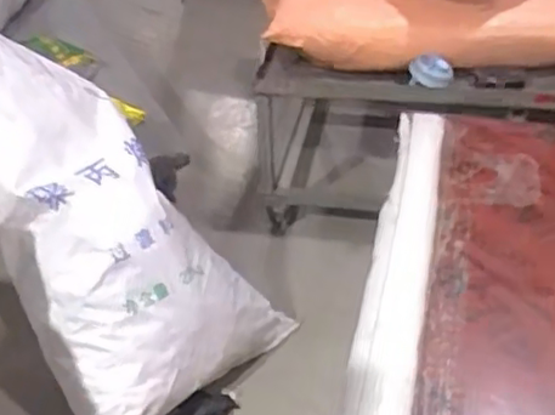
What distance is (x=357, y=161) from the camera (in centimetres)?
211.1

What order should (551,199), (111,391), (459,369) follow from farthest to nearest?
(111,391) > (551,199) > (459,369)

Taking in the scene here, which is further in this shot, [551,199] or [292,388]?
[292,388]

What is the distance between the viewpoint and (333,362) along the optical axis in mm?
1456

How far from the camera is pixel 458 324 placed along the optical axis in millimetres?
507

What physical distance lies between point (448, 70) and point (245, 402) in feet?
2.503

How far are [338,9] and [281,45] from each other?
164 millimetres

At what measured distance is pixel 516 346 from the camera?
0.486 meters

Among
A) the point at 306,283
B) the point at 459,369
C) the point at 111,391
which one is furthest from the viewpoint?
the point at 306,283

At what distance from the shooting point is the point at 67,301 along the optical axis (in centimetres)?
123.8

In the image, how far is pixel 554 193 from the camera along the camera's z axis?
0.624m

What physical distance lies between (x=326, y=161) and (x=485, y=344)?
1.460m

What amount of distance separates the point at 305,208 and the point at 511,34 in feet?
1.898

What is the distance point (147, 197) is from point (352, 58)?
1.893ft

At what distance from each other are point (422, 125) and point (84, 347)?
2.471 feet

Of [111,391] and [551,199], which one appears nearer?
[551,199]

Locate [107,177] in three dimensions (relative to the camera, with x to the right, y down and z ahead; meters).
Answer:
(-0.294, -0.050, 1.292)

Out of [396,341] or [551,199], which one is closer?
[396,341]

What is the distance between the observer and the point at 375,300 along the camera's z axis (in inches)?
20.47

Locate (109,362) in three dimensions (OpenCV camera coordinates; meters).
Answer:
(-0.278, 0.257, 1.216)

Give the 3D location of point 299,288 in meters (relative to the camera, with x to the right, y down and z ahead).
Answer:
(0.046, 0.175, 1.604)

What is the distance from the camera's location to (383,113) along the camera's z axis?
204.5 centimetres

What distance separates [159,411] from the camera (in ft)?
3.959
